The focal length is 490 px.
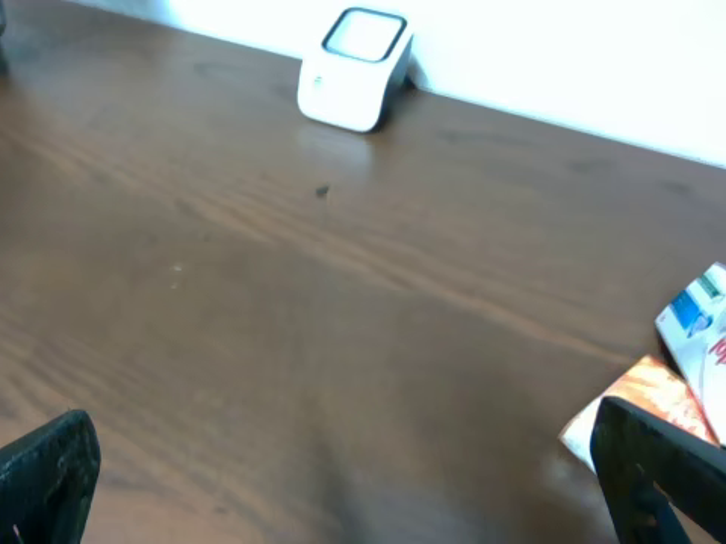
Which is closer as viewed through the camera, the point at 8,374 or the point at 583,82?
the point at 8,374

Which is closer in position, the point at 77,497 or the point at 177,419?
the point at 77,497

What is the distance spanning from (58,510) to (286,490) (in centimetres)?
15.7

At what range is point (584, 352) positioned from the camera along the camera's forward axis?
1.032ft

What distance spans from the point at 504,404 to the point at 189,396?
6.75 inches

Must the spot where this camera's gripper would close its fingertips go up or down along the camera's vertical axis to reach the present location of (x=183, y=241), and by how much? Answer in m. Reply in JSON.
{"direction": "up", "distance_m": 0.057}

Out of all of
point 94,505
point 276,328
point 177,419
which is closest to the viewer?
point 94,505

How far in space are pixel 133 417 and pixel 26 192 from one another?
0.763 feet

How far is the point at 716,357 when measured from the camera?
0.853 feet

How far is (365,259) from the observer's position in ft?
1.163

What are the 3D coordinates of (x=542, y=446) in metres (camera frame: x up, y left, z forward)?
(-0.091, -0.093, 0.261)

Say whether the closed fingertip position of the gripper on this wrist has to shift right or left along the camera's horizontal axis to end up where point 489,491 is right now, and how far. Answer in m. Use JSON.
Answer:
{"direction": "right", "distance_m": 0.066}

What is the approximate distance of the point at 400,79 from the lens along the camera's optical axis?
53.8cm

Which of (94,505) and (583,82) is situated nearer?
(94,505)

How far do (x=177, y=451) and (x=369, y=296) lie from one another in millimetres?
150

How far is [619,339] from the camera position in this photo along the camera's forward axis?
0.328 m

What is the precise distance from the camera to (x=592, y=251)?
0.396 metres

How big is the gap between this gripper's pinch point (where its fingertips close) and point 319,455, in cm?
15.6

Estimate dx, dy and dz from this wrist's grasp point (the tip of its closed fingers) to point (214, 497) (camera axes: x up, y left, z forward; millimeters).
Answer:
(-68, 62, 123)

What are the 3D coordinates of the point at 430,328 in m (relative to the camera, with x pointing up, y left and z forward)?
(-0.036, -0.042, 0.312)

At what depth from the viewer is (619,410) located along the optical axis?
9.0 cm

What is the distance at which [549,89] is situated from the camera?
0.551 meters

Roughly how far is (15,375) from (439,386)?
0.229 m

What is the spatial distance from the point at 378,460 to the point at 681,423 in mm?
147

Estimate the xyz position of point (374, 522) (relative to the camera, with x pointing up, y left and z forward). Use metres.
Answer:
(-0.112, -0.005, 0.221)

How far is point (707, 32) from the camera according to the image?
0.473 m

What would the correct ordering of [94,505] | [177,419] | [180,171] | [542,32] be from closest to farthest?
[94,505]
[177,419]
[180,171]
[542,32]
